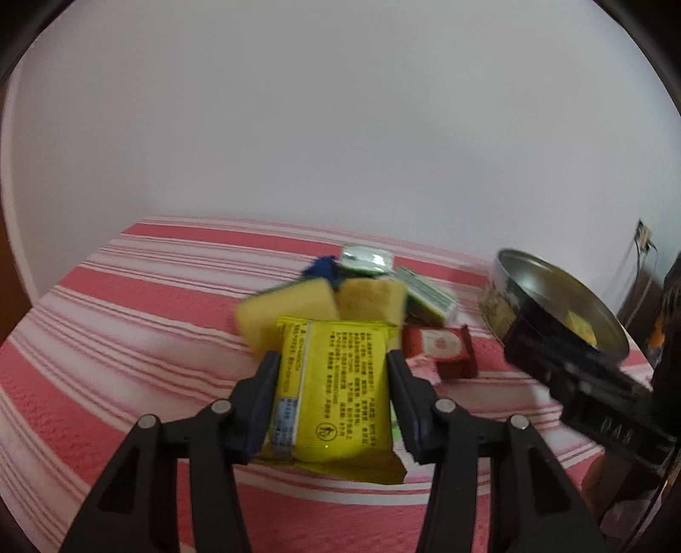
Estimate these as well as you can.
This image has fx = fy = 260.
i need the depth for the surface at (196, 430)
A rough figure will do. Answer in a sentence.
Seen from the camera, the surface at (196, 430) lies at a depth of 0.06 meters.
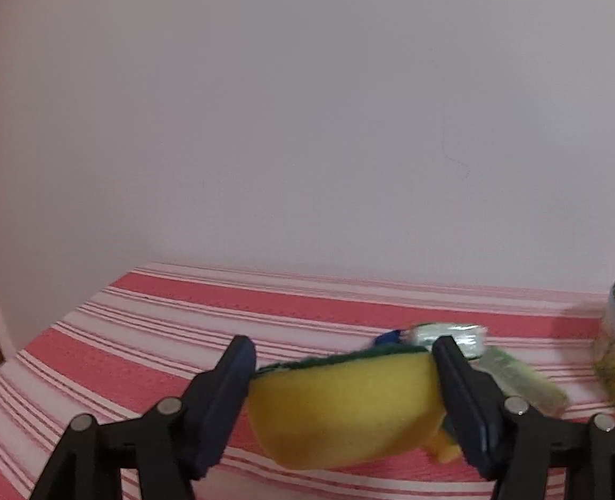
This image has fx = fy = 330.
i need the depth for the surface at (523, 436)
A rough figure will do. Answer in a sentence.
Seen from the camera, the surface at (523, 436) lies at a depth of 0.06 meters.
